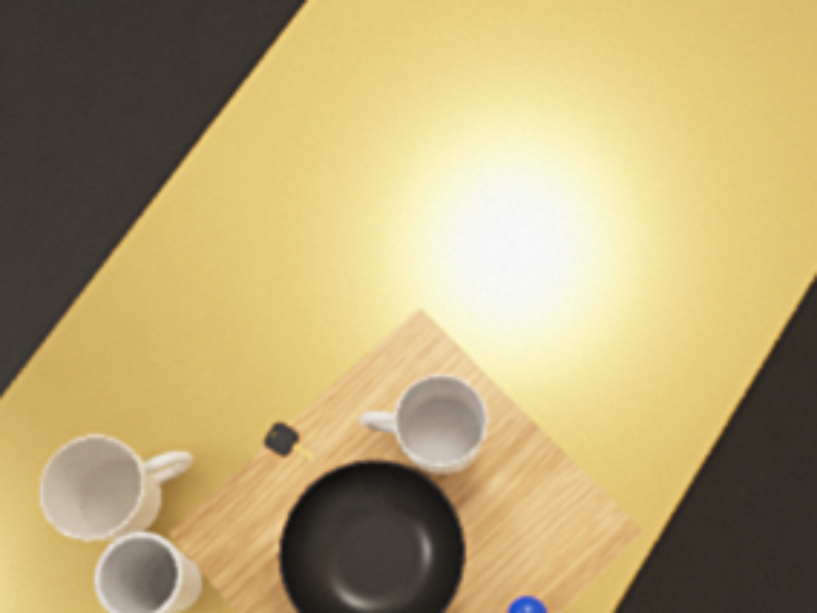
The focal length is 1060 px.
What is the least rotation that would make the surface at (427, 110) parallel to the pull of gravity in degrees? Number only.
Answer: 90
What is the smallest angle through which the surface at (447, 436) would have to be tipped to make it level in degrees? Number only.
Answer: 0
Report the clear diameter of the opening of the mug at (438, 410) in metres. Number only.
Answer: 0.076
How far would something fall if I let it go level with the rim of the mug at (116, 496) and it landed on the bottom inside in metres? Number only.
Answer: 0.072
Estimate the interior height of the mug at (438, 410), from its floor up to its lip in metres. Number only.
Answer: 0.068
